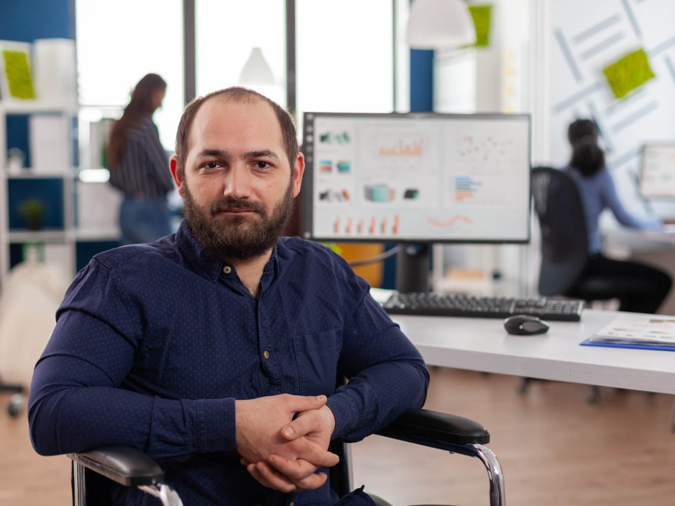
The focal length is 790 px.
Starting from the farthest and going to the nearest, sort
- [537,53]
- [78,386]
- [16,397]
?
[537,53] > [16,397] > [78,386]

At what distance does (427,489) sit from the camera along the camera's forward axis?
267cm

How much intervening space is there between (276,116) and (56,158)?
3438mm

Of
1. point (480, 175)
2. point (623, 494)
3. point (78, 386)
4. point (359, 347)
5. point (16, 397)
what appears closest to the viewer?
point (78, 386)

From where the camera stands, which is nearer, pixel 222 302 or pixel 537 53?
pixel 222 302

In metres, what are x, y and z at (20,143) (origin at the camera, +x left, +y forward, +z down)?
(2.00, 4.99, -0.69)

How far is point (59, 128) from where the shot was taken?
14.6ft

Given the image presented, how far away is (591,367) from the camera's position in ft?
4.59

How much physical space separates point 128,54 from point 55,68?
1008 mm

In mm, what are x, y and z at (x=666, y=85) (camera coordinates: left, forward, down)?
(-2135, 5134, -1087)

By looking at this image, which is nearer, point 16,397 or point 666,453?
point 666,453

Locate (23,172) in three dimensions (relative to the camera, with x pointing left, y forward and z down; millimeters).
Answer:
(1752, 4423, -448)

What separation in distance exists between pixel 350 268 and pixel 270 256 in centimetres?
18

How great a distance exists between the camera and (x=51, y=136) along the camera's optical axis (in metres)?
4.45

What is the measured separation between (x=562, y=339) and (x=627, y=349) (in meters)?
0.15

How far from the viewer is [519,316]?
1.73 metres

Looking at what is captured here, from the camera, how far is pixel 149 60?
5484 mm

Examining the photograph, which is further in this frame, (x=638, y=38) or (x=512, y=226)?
(x=638, y=38)

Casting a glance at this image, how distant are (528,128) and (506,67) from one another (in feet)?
10.3

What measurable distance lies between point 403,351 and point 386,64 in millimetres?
4871

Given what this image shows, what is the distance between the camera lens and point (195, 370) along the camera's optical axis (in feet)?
4.18

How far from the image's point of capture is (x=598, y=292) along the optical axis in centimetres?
384

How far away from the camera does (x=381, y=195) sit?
86.4 inches
